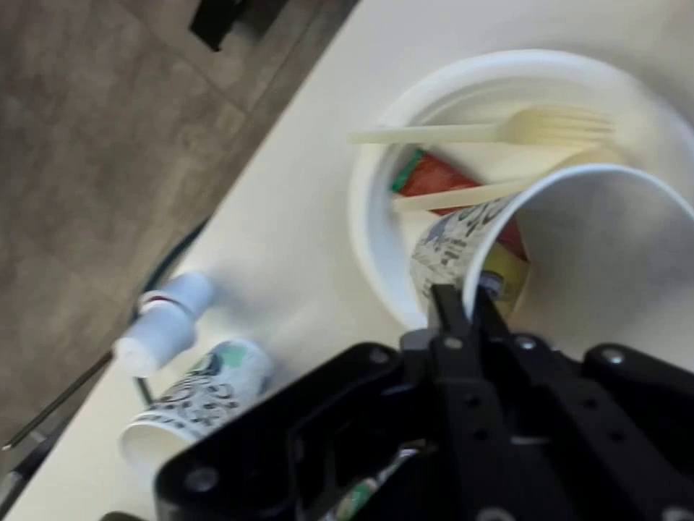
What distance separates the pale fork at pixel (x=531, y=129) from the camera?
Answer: Its depth is about 32 cm.
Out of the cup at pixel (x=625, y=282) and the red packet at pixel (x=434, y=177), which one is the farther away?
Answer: Probably the red packet.
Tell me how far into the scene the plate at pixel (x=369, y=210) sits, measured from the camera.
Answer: Close to 37 cm.
